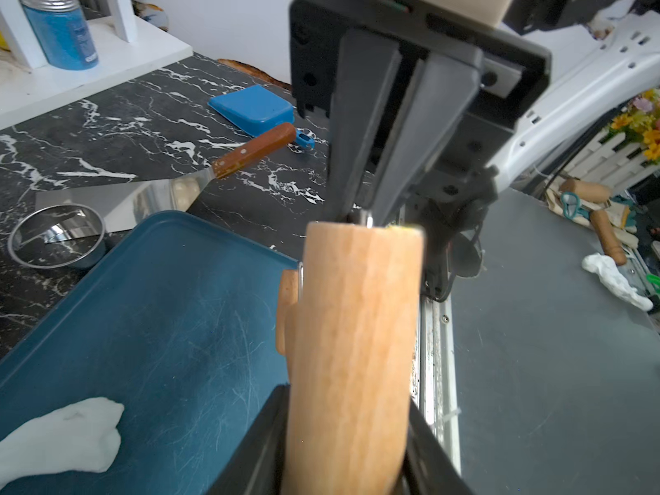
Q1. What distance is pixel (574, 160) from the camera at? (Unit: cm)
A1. 62.1

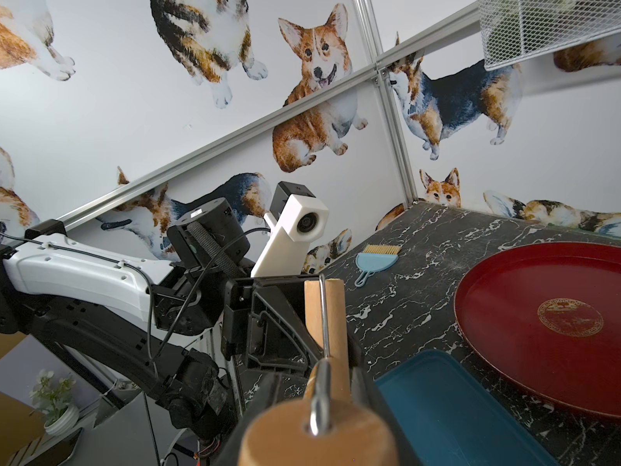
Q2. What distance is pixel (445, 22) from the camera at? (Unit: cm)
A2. 55.2

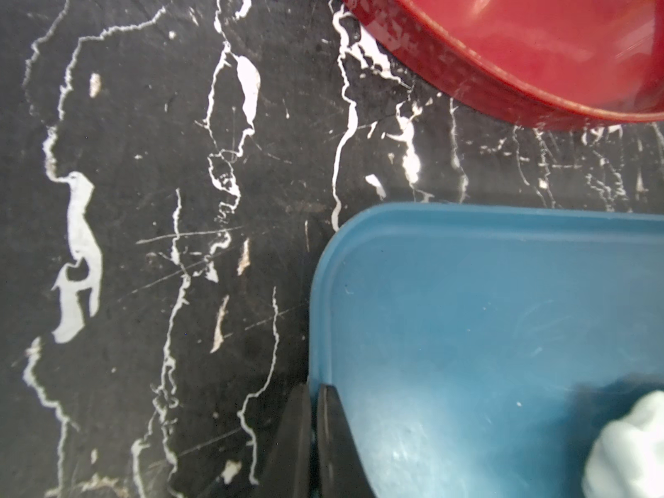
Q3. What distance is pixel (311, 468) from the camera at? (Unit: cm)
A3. 6.5

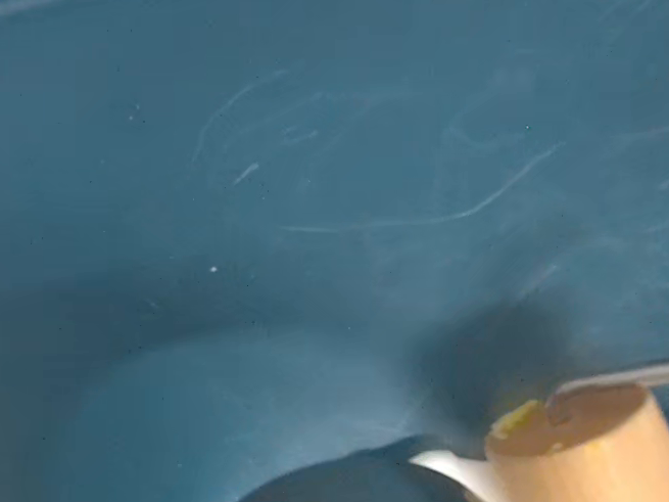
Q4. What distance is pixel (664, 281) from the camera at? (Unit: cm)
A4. 17.2

